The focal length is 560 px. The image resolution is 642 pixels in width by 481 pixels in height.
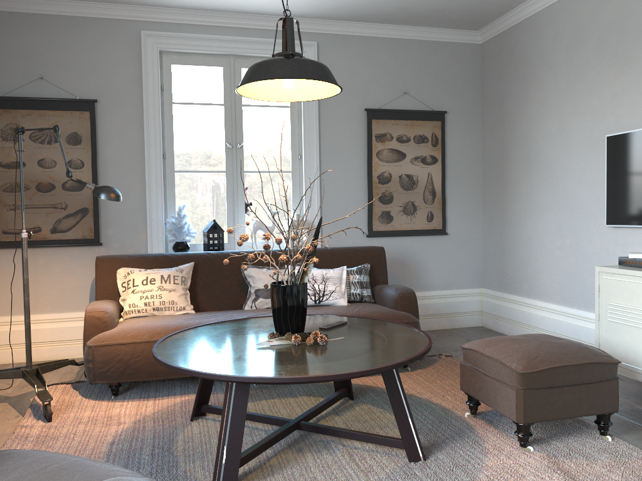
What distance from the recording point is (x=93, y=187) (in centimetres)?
304

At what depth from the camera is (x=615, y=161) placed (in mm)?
3626

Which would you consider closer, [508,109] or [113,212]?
[113,212]

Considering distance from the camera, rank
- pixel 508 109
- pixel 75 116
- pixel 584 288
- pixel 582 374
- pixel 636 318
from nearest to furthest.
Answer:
pixel 582 374 → pixel 636 318 → pixel 584 288 → pixel 75 116 → pixel 508 109

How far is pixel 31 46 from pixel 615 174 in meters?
4.29

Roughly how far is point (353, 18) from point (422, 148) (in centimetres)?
128

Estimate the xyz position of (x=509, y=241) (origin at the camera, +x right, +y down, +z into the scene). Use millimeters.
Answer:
(1645, 40, 4854)

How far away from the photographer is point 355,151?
491 cm

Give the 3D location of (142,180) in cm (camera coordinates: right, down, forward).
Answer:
(-143, -45, 446)

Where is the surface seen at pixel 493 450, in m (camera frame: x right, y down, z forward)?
(0.77, 0.95, 2.48)

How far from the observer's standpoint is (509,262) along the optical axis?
486 centimetres

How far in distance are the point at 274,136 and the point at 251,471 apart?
307 cm

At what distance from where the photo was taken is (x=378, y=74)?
4946mm

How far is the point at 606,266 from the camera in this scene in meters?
3.16

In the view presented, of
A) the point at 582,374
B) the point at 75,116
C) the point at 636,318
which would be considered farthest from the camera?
the point at 75,116

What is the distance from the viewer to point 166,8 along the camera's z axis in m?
4.38

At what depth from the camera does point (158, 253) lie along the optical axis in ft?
13.1

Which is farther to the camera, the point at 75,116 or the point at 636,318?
the point at 75,116

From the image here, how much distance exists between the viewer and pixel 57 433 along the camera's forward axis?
275 cm

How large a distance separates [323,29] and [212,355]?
3.35 metres

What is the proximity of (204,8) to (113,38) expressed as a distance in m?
0.75

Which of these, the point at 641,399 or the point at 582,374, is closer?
the point at 582,374

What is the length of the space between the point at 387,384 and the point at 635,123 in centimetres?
244
